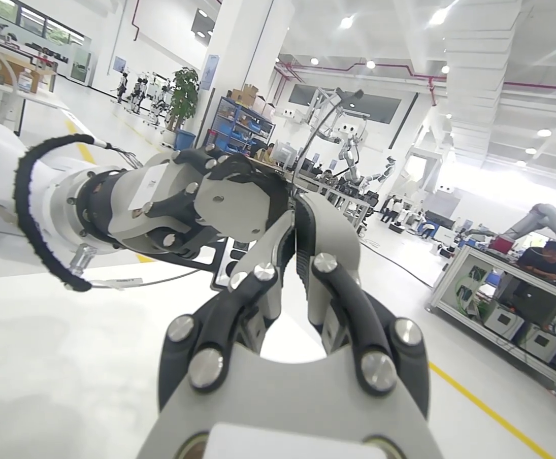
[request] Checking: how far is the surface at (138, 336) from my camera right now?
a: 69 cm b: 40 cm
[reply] b
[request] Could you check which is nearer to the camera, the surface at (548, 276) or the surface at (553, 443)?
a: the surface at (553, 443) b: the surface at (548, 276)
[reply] a
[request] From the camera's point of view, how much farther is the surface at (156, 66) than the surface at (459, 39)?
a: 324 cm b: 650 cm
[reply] a
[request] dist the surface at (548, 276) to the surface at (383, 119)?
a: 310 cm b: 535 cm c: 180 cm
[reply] b
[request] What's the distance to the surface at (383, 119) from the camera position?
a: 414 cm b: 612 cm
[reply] b
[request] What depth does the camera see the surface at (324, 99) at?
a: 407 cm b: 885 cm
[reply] a
